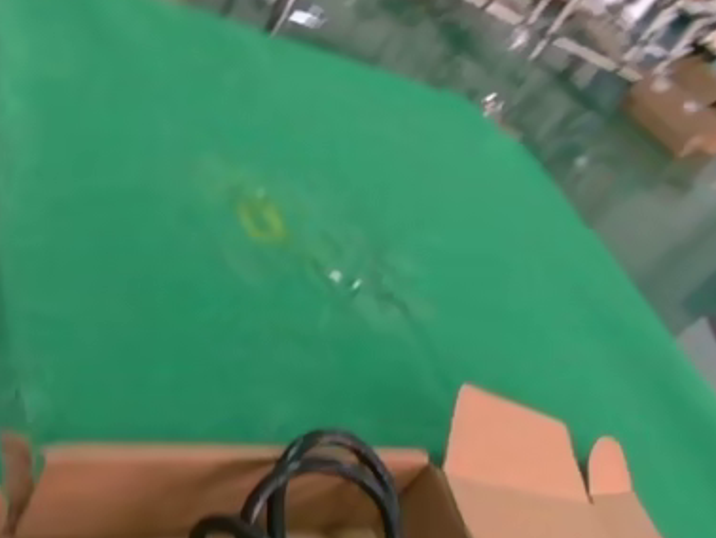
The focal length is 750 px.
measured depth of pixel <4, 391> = 304 millimeters
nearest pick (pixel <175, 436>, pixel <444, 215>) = pixel <175, 436>
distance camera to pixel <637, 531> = 465 millimeters
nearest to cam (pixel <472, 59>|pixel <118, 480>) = pixel <118, 480>
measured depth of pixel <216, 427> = 352 millimeters
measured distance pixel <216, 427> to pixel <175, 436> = 24 millimeters
